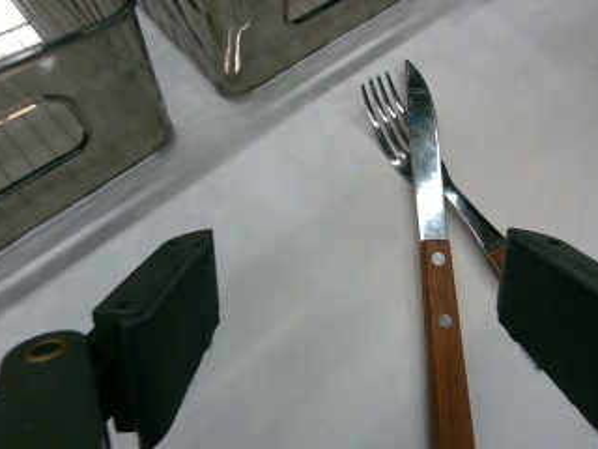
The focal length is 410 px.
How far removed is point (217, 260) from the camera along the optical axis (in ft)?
0.603

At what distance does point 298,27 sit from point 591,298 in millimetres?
177

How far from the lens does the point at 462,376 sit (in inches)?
6.37

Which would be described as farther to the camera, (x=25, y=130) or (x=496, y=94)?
(x=496, y=94)

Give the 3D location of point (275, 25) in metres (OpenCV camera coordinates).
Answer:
(-0.010, -0.090, 0.184)

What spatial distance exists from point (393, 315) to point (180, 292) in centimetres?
12.4

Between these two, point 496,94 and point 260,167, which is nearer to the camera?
point 260,167

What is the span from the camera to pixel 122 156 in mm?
182

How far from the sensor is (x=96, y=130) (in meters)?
0.159

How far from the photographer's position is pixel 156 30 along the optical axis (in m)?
0.225

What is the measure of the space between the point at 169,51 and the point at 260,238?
116mm

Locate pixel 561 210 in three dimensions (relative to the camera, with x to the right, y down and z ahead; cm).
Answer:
(14.0, -0.7, 20.5)

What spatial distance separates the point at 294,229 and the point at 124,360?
12.9 centimetres

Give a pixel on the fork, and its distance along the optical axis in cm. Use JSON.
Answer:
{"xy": [389, 122], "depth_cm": 21.5}

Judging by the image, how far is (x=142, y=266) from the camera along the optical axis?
0.082 meters

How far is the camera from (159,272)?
7.9cm

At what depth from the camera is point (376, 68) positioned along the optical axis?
0.752 feet

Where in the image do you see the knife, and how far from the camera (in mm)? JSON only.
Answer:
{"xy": [440, 302], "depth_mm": 172}

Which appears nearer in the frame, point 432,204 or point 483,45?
point 432,204
